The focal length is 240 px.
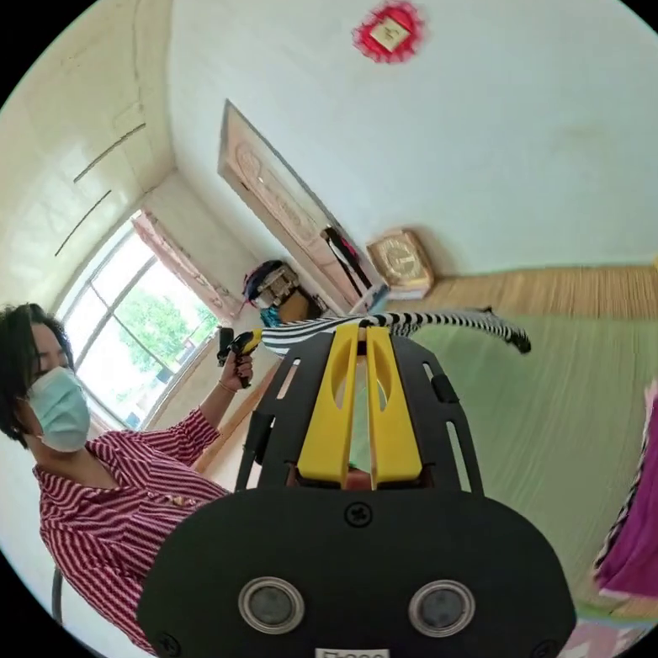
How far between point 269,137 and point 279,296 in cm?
182.3

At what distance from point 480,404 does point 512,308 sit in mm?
453

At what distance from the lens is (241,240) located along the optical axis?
3.363 meters

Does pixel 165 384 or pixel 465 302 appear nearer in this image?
pixel 465 302

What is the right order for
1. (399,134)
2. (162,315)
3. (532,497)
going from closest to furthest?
1. (532,497)
2. (399,134)
3. (162,315)

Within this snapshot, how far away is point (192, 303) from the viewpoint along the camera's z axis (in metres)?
3.388

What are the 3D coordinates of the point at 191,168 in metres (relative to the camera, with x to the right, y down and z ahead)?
(-1.904, -2.108, 2.458)

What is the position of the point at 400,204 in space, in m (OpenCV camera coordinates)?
(0.363, -0.665, 1.114)

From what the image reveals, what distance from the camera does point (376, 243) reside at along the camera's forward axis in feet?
4.628

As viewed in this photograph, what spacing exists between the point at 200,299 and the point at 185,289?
45.1cm

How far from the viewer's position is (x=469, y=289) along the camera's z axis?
3.510 feet

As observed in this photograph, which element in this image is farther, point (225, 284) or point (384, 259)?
point (225, 284)

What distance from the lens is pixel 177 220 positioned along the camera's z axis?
9.620 ft

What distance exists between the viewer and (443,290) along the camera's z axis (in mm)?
1230

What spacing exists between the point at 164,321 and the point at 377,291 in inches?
132.58

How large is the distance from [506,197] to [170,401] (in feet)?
14.689

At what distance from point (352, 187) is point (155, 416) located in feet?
13.627

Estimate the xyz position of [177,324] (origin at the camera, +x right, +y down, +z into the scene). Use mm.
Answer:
(-2404, -80, 3354)

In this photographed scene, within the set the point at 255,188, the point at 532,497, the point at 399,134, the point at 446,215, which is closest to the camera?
the point at 532,497

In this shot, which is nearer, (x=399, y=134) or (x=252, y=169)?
(x=399, y=134)

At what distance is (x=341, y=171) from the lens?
1.186 meters

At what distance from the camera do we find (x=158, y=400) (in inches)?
128.62

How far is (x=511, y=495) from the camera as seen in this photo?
386 millimetres
